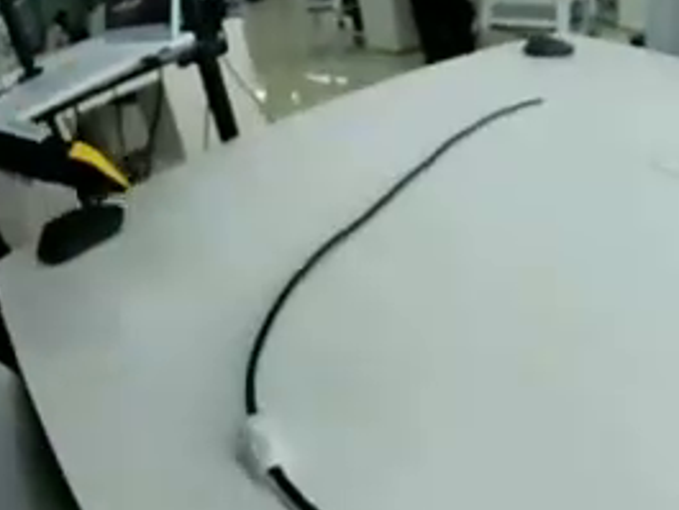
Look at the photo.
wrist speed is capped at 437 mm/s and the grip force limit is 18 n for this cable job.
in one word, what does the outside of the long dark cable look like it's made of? rubber
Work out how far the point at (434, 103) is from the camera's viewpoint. 718 mm
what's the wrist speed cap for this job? 437 mm/s
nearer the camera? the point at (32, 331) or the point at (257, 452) the point at (257, 452)
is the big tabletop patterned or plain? it's plain, with no obvious pattern on it.
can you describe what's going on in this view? a long dark cable curves across a big pale tabletop, with a whitish piece around it near the bottom. on the left there's a black and yellow piece of equipment at the table's edge, and the background looks like a blurry room with a shiny floor and some furniture.
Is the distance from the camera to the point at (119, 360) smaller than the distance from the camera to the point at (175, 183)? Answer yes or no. yes
